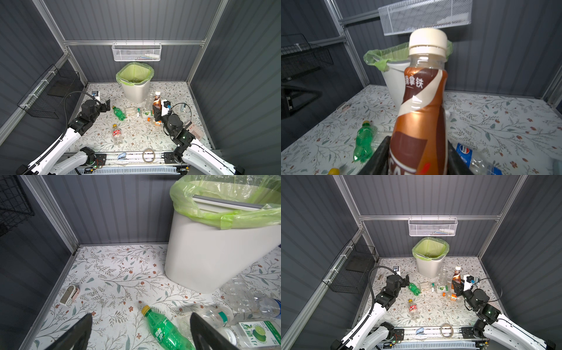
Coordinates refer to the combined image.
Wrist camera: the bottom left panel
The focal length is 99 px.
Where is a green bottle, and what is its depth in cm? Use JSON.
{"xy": [164, 331], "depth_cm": 25.4}
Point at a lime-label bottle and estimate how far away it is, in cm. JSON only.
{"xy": [257, 334], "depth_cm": 26.5}
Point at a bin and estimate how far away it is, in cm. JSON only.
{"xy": [205, 258], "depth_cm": 25.5}
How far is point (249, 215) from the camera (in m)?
0.15
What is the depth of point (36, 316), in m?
0.37
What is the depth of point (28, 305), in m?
0.35
